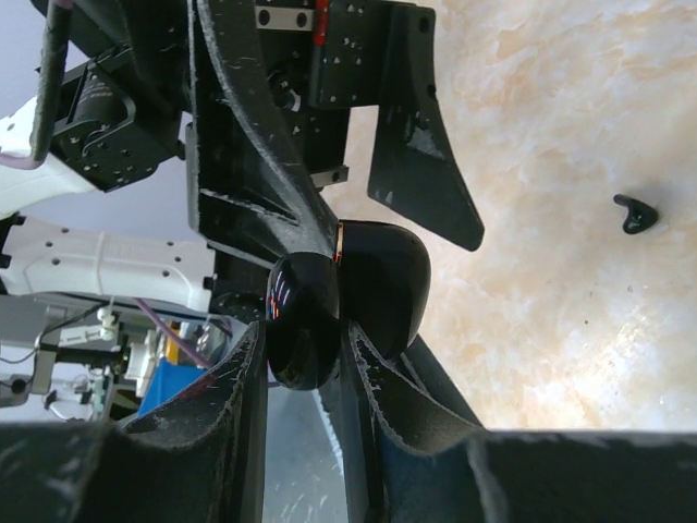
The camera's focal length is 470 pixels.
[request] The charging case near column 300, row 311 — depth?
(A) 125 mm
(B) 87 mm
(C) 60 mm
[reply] A
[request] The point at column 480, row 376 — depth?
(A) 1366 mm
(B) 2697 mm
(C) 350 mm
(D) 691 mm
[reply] C
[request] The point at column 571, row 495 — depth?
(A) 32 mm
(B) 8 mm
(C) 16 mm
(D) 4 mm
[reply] A
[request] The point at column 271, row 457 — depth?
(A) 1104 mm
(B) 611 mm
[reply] B
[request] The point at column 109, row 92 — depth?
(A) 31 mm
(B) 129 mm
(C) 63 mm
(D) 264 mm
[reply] D
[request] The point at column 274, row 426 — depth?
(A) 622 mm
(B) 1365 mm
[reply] A
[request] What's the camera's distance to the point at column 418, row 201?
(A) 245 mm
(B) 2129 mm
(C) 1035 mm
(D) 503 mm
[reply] A
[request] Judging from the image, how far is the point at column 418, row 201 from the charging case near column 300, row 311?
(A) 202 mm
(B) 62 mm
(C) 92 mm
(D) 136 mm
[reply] D
